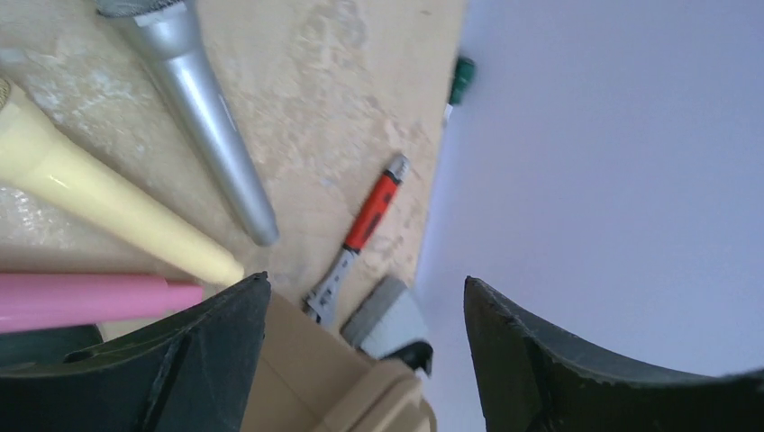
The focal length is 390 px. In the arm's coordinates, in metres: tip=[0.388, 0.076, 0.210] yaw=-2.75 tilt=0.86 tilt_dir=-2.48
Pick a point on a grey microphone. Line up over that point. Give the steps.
Grey microphone: pixel (155, 22)
Spot straight below the gripper: (145, 132)
Offset right in the picture ≈ 0.010 m
Offset up in the picture ≈ 0.071 m
Picture right, in the arm's axes = (cos(yaw), sin(yaw)) = (cos(-2.75), sin(-2.75)) = (-0.924, -0.382)
Picture up, in the arm's axes = (-sin(yaw), cos(yaw)) = (0.382, -0.924)
Move = offset right × picture right + offset up × picture up = 0.010 × (-0.924, -0.382) + 0.071 × (0.382, -0.924) = (0.018, -0.069) m
New position = tip + move = (0.388, 0.076) + (0.018, -0.069) = (0.406, 0.007) m
Length of the move = √(0.018² + (-0.069)²) = 0.071 m
Lined up already (within 0.02 m)? 0.071 ≥ 0.02, so no
